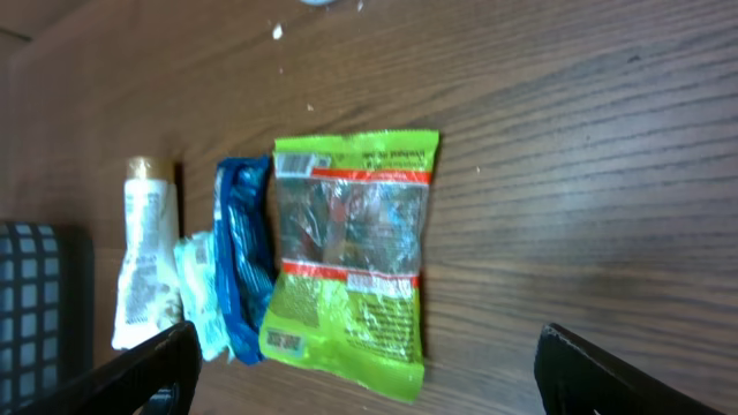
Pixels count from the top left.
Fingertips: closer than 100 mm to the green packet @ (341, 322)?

No

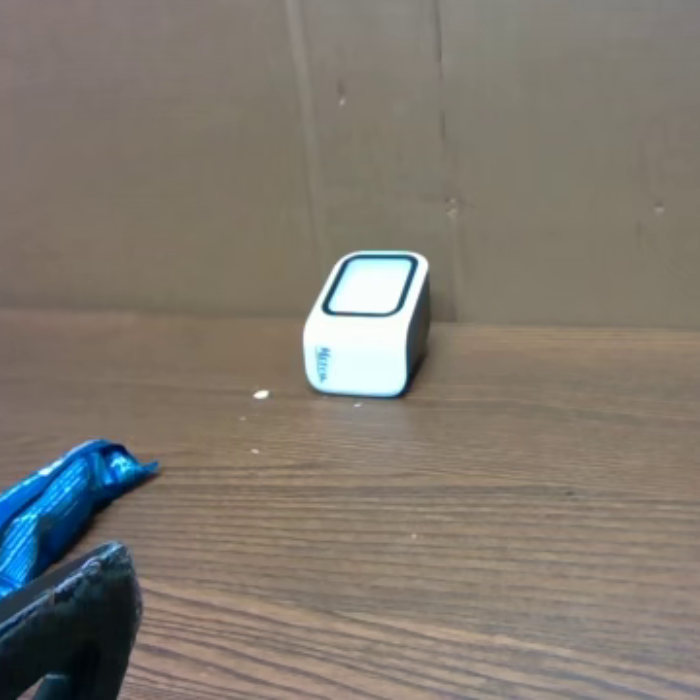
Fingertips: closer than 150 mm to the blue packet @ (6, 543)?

No

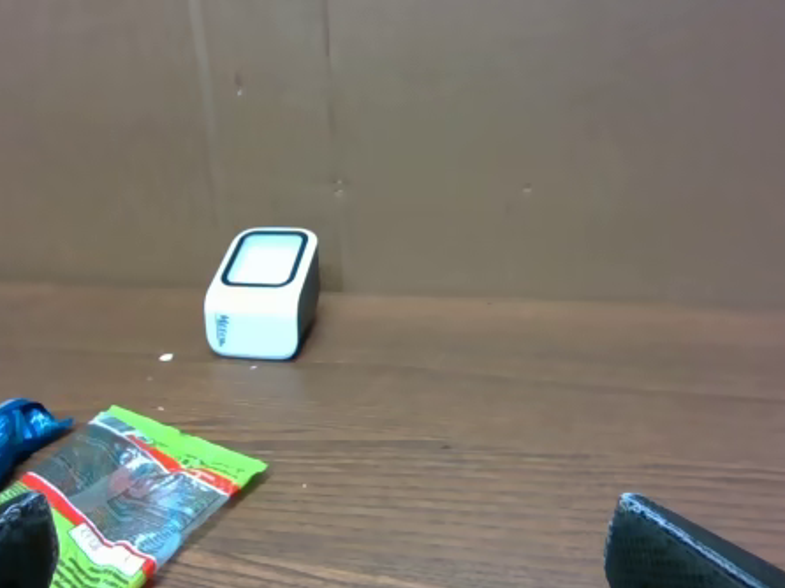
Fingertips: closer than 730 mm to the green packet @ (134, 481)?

Yes

